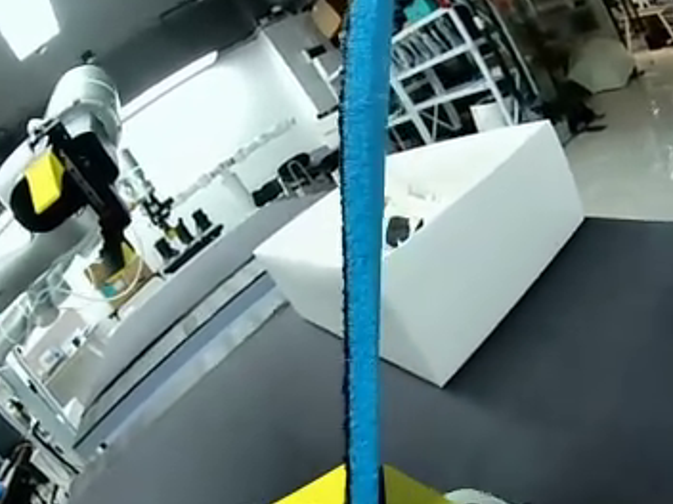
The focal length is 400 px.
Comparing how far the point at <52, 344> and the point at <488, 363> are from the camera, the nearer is the point at <488, 363>.
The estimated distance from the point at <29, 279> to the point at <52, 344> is 167.2 inches.
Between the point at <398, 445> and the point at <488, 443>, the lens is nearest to the point at <488, 443>.
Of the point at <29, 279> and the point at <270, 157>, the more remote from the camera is the point at <270, 157>.
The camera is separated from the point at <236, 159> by 149.1 inches.
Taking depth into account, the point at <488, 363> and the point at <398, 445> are 4.5 inches apart.
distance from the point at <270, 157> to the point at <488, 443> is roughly 166.3 inches
